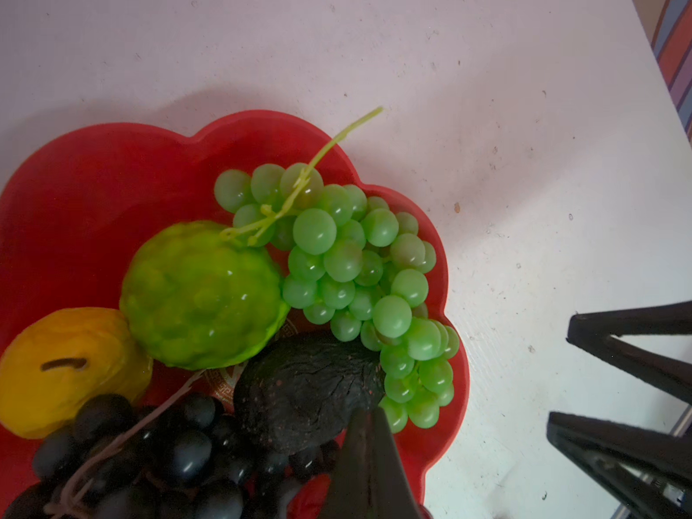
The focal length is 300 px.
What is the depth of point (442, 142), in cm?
24.2
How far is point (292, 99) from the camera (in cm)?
20.6
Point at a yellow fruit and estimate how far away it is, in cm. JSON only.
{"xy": [75, 356], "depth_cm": 11.6}
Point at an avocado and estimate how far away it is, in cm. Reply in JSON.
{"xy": [312, 378], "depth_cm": 15.1}
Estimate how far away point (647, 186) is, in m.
0.318
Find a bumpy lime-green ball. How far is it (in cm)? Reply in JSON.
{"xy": [204, 308], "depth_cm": 12.2}
